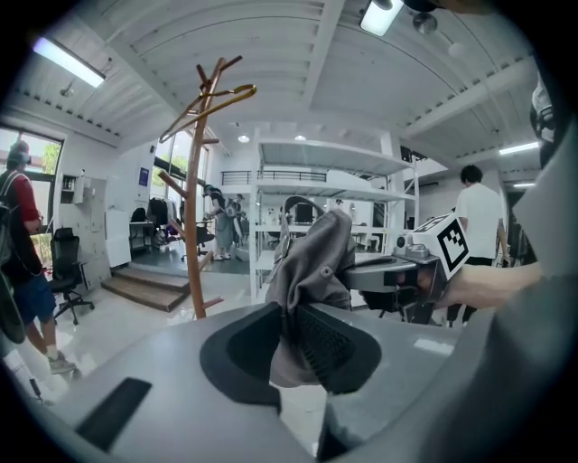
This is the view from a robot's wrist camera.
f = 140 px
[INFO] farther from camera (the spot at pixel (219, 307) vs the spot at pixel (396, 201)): The spot at pixel (396, 201)
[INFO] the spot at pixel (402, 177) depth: 1.73 metres
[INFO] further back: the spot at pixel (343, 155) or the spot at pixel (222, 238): The spot at pixel (222, 238)
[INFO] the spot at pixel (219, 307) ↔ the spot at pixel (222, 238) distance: 1.37 metres
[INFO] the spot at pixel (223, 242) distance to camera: 2.51 metres
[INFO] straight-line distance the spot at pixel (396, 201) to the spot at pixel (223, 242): 3.10 metres
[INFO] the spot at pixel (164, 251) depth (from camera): 2.78 metres
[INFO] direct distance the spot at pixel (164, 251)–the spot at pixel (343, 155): 4.28 metres
